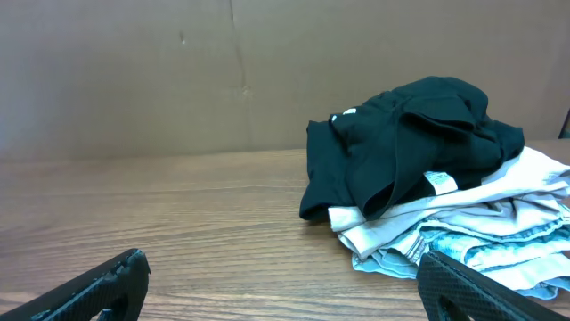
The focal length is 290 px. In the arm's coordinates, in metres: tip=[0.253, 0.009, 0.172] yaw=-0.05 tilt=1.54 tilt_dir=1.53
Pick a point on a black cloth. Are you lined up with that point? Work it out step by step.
Black cloth: pixel (422, 129)
Going straight down, the gripper lands: below the picture
Error right in the picture ≈ 0.140 m
Error up in the picture ≈ 0.211 m
Picture right, in the arm's axes = (cos(yaw), sin(yaw)) = (cos(-0.05), sin(-0.05)) = (0.999, -0.050)
Picture up, in the arm's axes = (-sin(yaw), cos(yaw)) = (0.050, 0.999)
Move = error right × picture right + error up × picture up = 0.140 × (0.999, -0.050) + 0.211 × (0.050, 0.999) = (0.150, 0.204) m
Goal = tip + move = (0.253, 0.009) + (0.150, 0.204) = (0.403, 0.213) m
Distance to move = √(0.150² + 0.204²) = 0.253 m
Lined up (within 0.02 m)? 0.253 ≥ 0.02, so no
